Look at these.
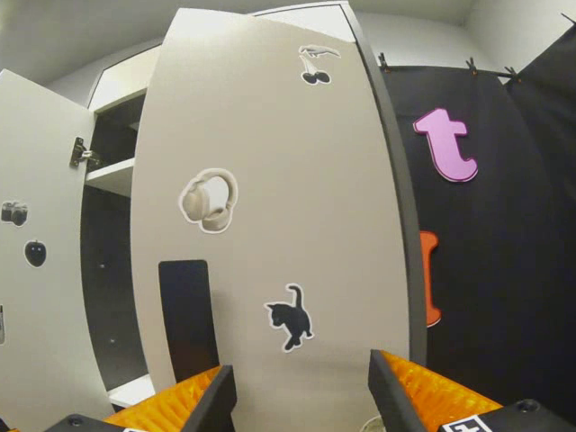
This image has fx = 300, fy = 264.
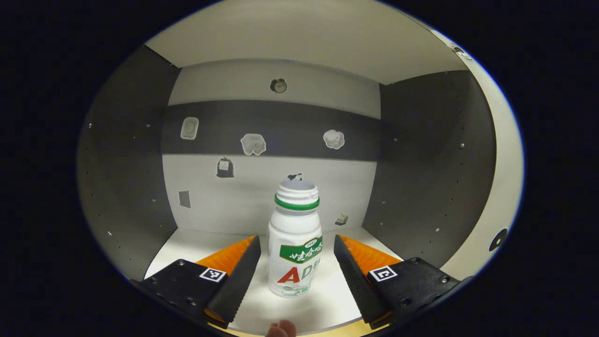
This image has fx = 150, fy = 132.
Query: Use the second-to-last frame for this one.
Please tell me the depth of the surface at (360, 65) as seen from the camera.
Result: 0.33 meters
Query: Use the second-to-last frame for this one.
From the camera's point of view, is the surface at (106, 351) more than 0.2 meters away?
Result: yep
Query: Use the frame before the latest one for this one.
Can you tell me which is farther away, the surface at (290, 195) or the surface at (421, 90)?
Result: the surface at (421, 90)
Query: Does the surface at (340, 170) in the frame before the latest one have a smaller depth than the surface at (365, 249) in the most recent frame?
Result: nope
